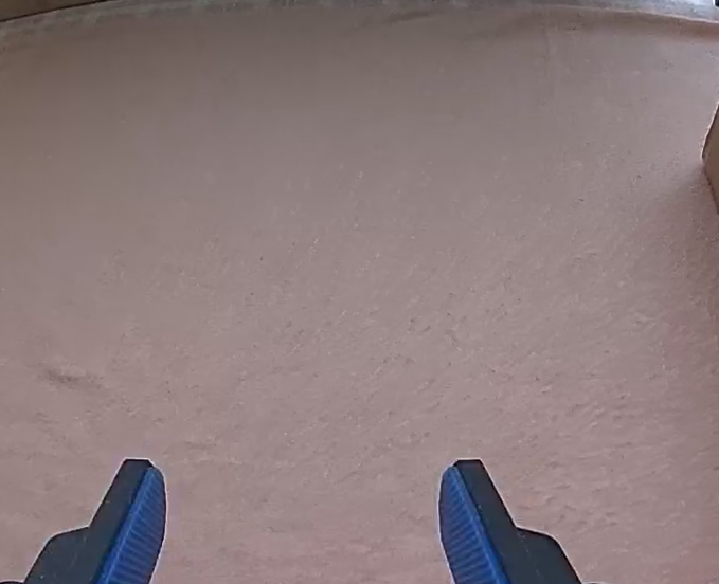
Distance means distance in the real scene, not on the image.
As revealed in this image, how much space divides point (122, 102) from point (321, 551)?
30.7 cm

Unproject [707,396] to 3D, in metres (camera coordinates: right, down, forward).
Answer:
(0.148, 0.043, 0.247)

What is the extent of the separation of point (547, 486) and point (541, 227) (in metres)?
0.126

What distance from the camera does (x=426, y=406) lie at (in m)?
0.256

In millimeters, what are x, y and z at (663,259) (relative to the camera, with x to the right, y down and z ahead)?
(145, -16, 288)

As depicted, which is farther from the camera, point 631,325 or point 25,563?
point 631,325

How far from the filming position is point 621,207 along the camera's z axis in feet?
1.010

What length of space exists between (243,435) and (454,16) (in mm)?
316

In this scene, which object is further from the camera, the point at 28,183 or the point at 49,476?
the point at 28,183

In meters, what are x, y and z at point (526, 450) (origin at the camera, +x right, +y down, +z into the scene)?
(0.065, 0.060, 0.242)

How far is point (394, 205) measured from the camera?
0.318 metres

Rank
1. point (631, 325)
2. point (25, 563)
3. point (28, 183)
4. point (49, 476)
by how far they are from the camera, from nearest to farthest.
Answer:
point (25, 563)
point (49, 476)
point (631, 325)
point (28, 183)

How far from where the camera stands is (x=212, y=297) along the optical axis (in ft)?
0.966

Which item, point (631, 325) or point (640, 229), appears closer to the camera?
point (631, 325)

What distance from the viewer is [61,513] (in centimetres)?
23.6

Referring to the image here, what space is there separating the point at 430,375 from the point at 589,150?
0.161 m

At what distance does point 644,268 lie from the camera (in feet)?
0.940

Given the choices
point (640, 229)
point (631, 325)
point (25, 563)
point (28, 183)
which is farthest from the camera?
point (28, 183)

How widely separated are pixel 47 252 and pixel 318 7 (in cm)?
25.7

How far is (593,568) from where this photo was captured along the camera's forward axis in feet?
0.696

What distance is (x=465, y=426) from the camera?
9.82 inches

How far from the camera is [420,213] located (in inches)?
12.39

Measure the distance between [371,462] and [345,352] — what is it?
50 millimetres
